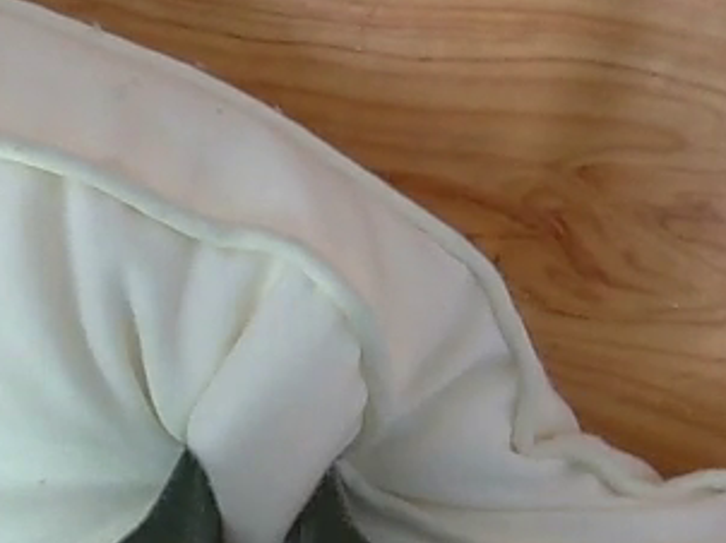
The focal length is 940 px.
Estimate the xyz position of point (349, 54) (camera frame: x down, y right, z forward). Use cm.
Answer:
(-3.3, -0.2, 14.7)

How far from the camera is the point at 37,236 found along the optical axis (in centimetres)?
13.6

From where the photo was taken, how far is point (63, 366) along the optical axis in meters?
0.139

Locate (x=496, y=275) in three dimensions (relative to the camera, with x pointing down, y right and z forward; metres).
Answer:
(0.001, 0.021, 0.153)

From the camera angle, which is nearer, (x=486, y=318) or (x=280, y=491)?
(x=280, y=491)

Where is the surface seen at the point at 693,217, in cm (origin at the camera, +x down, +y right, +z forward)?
(-0.8, 5.0, 14.6)

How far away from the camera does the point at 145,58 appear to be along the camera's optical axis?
0.494ft

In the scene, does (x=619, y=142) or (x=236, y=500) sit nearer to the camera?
(x=236, y=500)

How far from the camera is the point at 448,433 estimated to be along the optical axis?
14.1 cm

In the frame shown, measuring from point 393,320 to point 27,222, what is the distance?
0.182ft

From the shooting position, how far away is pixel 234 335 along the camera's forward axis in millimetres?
129

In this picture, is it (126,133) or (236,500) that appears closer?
(236,500)

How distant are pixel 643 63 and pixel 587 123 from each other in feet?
0.037

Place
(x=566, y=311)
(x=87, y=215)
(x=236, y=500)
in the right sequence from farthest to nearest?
1. (x=566, y=311)
2. (x=87, y=215)
3. (x=236, y=500)

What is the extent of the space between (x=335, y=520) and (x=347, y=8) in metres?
0.078

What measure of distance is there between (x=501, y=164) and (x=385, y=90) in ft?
0.070

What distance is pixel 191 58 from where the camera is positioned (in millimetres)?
153

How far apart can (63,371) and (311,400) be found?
4.2 centimetres

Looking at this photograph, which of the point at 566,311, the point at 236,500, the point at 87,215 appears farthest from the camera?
the point at 566,311

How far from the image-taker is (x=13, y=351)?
0.459 feet

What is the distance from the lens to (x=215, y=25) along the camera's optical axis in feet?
0.490

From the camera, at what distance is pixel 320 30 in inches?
5.77

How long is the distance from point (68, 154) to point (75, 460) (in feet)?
0.160
